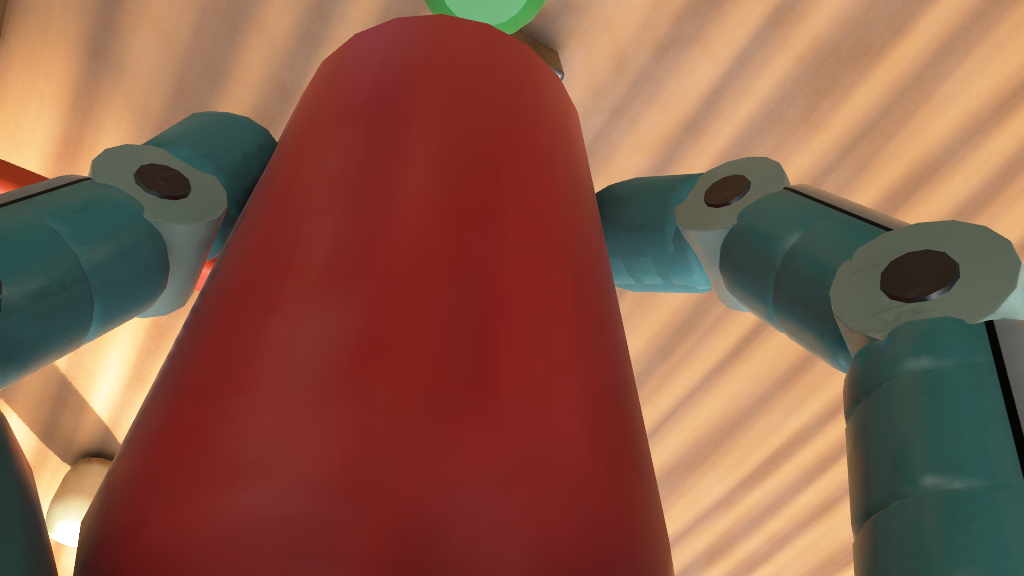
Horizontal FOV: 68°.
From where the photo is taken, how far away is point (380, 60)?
11.6 cm

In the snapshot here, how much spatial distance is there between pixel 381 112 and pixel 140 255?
0.034 m

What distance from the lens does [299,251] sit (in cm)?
7.5

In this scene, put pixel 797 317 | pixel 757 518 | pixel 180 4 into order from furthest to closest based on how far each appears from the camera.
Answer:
pixel 757 518, pixel 180 4, pixel 797 317

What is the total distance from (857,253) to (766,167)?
0.085ft

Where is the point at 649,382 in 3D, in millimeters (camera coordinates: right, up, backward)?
(102, -70, -567)

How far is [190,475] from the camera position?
0.183 feet

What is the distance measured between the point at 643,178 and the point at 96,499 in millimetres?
88

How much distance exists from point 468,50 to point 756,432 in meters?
0.545

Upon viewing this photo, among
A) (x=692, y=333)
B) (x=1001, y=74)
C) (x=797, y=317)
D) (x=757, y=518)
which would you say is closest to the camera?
(x=797, y=317)

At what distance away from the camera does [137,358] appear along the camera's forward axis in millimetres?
530

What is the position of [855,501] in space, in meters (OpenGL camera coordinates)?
(0.030, -0.019, -0.068)

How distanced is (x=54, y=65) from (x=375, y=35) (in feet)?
1.202

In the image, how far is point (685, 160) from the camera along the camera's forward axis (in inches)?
18.14

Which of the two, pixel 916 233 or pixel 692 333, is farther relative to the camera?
pixel 692 333

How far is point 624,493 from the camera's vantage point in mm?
63

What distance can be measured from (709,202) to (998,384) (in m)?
0.048

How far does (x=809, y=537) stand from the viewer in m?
0.688

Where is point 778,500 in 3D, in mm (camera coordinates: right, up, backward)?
(228, -182, -655)

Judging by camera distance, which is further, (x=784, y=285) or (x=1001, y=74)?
(x=1001, y=74)

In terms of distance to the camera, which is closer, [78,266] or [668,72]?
[78,266]

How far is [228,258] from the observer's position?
84 mm

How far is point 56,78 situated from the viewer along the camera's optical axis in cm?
41.3
